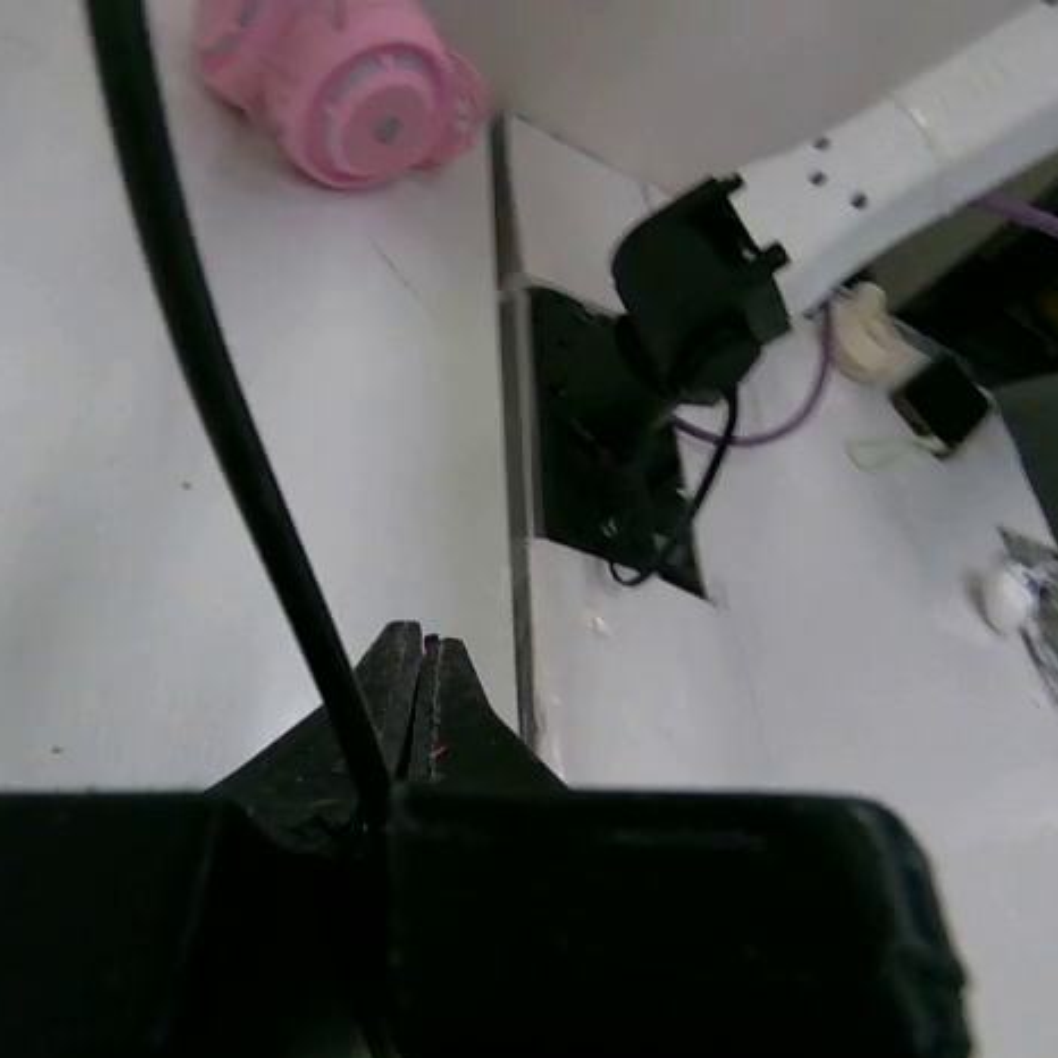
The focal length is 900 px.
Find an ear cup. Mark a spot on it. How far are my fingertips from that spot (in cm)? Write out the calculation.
Where the fingertips would meet: pixel (422, 652), depth ~ 14.9 cm
Ear cup: pixel (359, 85), depth ~ 45.9 cm
Forward = object depth - fingertip depth = 45.9 - 14.9 = 31.0 cm
Right of the fingertips ~ -4.5 cm
Down from the fingertips ~ -25.9 cm
Total distance = sqrt(forward**2 + right**2 + down**2) = sqrt(31.0**2 + (-4.5)**2 + (-25.9)**2) = 40.6 cm
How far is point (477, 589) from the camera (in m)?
0.434
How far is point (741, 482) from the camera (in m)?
0.597
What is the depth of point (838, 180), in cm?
39.6
